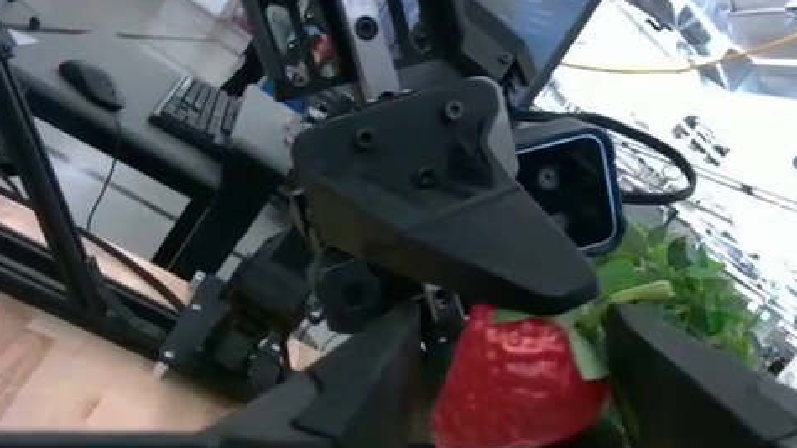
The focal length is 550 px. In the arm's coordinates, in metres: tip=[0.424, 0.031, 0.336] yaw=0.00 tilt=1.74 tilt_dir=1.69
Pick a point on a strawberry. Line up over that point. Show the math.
Strawberry: pixel (519, 403)
Where the gripper would land: (515, 326)
Error right in the picture ≈ 0.006 m
Error up in the picture ≈ -0.011 m
Picture right, in the arm's axes = (cos(yaw), sin(yaw)) = (cos(0.00), sin(0.00)) = (1.000, 0.000)
Picture up, in the arm's axes = (-sin(yaw), cos(yaw)) = (0.000, 1.000)
Move = error right × picture right + error up × picture up = 0.006 × (1.000, 0.000) + (-0.011) × (0.000, 1.000) = (0.006, -0.011) m
New position = tip + move = (0.424, 0.031) + (0.006, -0.011) = (0.430, 0.020) m
Distance to move = √(0.006² + (-0.011)²) = 0.013 m
Lined up to begin with (within 0.02 m)? 0.013 < 0.02, so yes
